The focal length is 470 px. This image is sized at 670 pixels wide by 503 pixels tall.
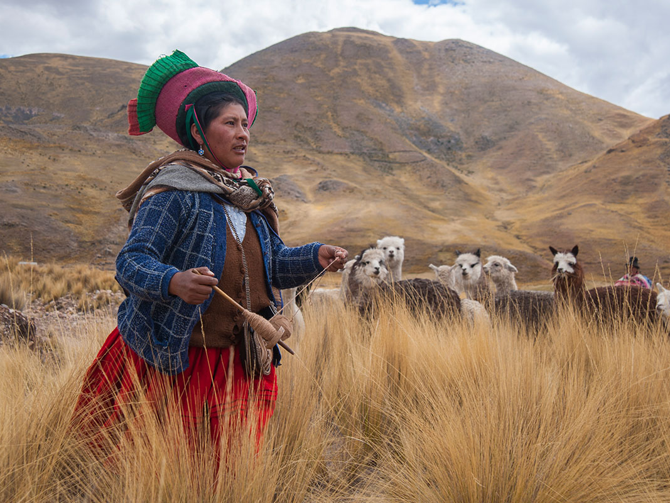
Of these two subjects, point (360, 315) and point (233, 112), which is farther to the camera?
point (360, 315)

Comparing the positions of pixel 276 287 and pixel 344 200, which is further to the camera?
pixel 344 200

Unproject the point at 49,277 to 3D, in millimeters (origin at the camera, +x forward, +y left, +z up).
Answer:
(9650, 5818, -531)

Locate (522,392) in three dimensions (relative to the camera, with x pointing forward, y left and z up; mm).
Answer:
(2382, -967, -725)

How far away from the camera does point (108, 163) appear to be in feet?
120

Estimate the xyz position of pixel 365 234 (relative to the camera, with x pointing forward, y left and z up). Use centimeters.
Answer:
(3268, -218, 122)

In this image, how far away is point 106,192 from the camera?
31.3m

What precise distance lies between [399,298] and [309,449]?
273 cm

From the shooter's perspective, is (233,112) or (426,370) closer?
(233,112)

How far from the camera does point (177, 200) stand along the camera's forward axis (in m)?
2.00

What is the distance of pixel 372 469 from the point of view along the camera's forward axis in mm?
2258

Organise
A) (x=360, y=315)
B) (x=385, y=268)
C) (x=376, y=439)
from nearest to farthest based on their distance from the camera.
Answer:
(x=376, y=439)
(x=360, y=315)
(x=385, y=268)

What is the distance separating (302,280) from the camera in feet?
7.79

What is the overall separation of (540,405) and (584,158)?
6637 cm

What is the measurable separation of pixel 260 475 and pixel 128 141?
4752 centimetres

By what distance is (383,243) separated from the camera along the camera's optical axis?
806 centimetres

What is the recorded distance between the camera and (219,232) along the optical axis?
2042 millimetres

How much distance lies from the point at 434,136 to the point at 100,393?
7701 cm

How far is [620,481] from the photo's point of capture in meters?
1.89

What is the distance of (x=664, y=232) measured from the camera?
3236cm

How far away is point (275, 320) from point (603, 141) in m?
73.5

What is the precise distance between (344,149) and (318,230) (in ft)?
103

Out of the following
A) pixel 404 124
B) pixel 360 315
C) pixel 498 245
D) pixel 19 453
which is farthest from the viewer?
pixel 404 124
